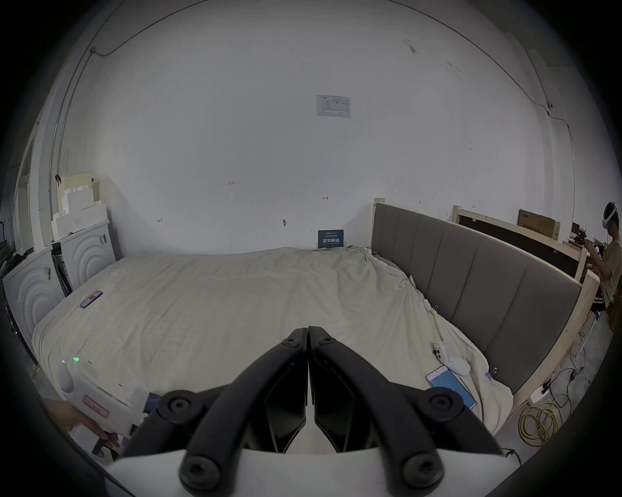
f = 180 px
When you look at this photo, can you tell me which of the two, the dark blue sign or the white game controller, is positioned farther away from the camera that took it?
dark blue sign
